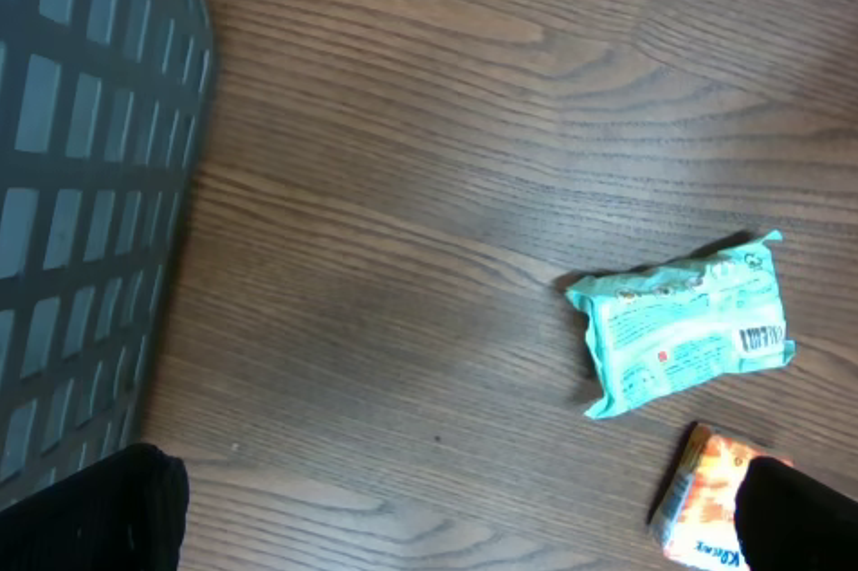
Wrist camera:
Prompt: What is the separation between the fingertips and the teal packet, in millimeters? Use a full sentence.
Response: The Euclidean distance from the gripper fingertips to the teal packet is 248 mm.

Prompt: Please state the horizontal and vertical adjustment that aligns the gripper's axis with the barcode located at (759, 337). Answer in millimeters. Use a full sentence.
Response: To line the gripper up with the barcode located at (759, 337) in its own frame, it should move 163 mm to the right and 99 mm down.

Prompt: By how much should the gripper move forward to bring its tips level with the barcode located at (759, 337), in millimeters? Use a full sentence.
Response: The remaining forward travel before the fingers are even with the barcode located at (759, 337) is 200 mm.

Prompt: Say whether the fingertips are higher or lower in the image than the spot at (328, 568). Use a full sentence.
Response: In the image, the fingertips appear higher than the spot at (328, 568).

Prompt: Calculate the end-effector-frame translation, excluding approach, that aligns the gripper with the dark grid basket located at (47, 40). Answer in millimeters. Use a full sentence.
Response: The alignment correction needed for the dark grid basket in the gripper's own frame is 111 mm to the left and 60 mm up.

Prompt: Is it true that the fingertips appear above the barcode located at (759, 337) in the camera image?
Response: No.

